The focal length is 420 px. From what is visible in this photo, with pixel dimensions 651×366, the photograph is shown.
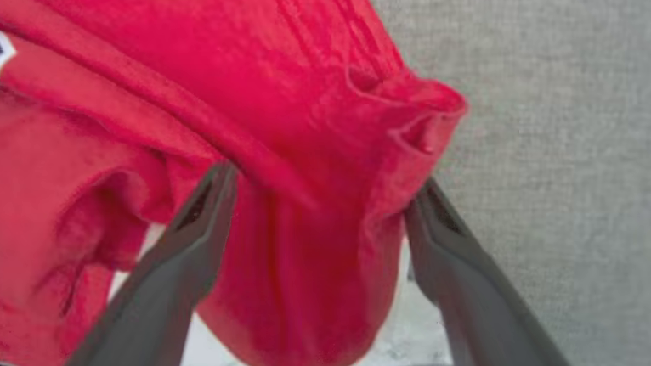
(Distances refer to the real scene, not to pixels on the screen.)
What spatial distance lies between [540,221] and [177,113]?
12.2cm

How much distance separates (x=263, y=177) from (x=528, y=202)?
0.085 m

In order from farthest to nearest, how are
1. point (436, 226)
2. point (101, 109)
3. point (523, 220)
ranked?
point (523, 220)
point (101, 109)
point (436, 226)

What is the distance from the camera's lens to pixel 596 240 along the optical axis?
0.139 metres

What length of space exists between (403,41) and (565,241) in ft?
0.272

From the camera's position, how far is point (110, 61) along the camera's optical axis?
0.125m

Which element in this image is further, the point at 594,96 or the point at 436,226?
the point at 594,96

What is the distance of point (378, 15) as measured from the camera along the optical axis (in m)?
0.129

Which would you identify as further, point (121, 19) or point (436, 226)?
point (121, 19)

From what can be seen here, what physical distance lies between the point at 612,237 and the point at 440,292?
3.52 inches

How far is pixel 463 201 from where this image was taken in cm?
14.1

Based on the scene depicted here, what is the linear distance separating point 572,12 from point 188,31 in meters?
0.120

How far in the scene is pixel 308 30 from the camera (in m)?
0.129

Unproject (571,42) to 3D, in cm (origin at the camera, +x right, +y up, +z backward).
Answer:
(7.4, 4.2, -12.5)

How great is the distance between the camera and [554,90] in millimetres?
129

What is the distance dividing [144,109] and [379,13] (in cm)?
8.0

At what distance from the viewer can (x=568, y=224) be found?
0.139 m

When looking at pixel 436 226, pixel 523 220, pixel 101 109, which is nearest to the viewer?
pixel 436 226

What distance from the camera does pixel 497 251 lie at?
0.473ft

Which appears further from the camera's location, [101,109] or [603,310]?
[603,310]

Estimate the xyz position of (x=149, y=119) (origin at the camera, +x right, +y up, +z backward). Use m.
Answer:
(-0.054, 0.019, -0.123)

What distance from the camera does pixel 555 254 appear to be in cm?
14.2

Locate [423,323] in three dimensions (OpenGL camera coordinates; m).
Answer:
(0.031, -0.045, -0.142)
